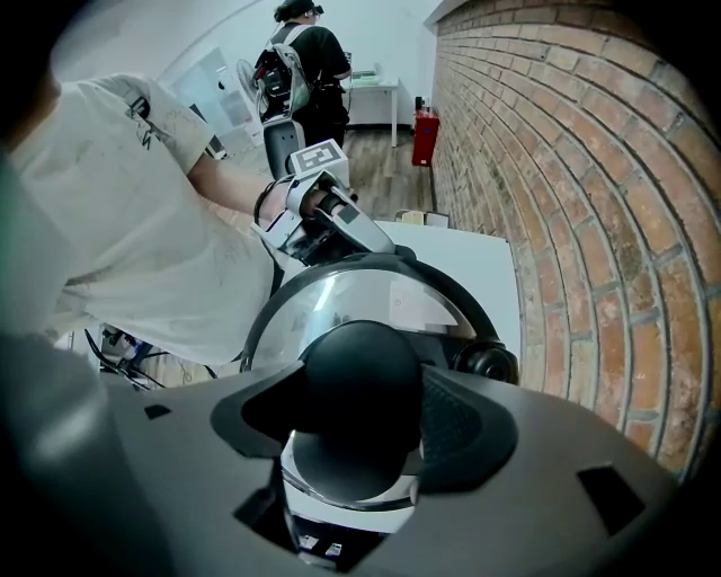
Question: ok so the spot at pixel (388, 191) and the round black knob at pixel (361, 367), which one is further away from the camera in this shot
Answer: The spot at pixel (388, 191) is further.

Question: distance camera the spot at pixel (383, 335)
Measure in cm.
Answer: 9.8cm from the camera.

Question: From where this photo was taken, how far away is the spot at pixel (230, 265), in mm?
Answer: It's about 327mm away.

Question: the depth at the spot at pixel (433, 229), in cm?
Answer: I'd estimate 41.8cm.

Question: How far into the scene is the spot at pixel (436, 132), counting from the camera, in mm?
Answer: The spot at pixel (436, 132) sits about 1189mm away.

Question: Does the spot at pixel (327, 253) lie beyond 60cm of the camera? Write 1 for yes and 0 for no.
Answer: 0

